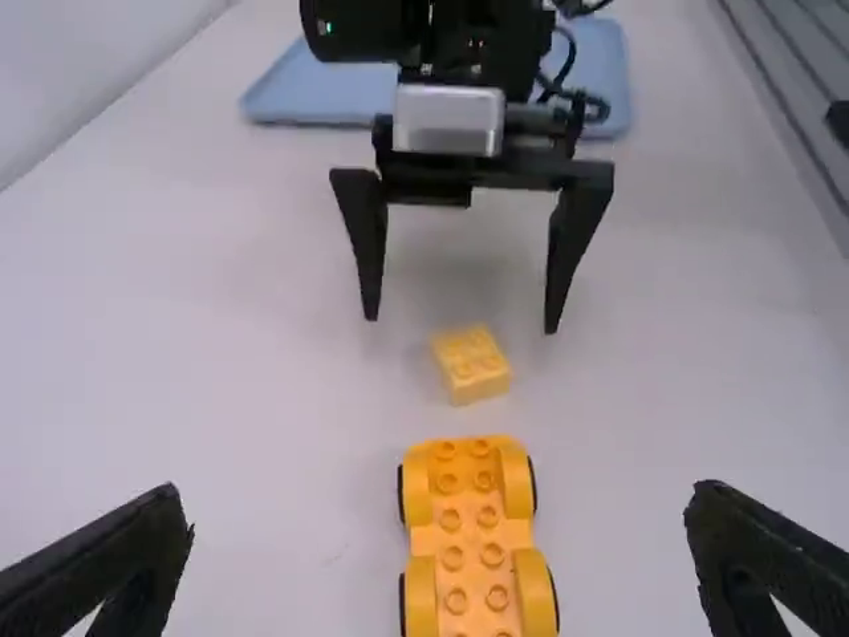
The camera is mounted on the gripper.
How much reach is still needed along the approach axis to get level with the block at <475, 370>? 6.7 inches
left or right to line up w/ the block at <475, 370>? Right
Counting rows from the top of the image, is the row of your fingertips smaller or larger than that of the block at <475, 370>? Larger
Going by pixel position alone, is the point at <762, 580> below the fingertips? Yes
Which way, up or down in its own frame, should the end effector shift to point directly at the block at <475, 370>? Down
